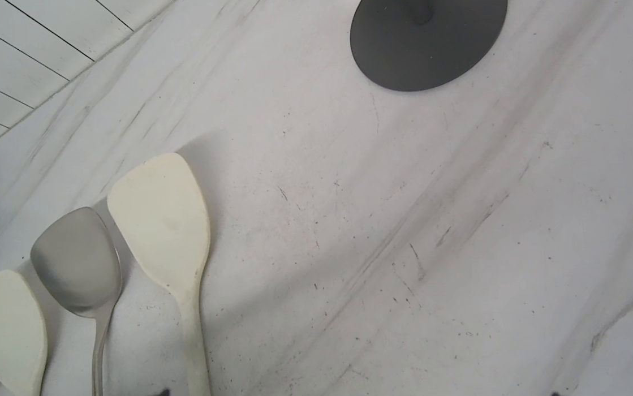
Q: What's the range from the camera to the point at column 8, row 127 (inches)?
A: About 26.0in.
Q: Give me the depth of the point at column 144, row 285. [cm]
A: I'd say 39.5cm.
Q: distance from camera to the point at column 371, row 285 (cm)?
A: Approximately 28.4cm.
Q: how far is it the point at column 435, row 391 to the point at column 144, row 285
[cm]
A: Estimated: 29.1cm.
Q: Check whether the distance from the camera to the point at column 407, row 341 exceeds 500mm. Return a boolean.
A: false
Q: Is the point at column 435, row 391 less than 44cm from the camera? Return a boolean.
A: true
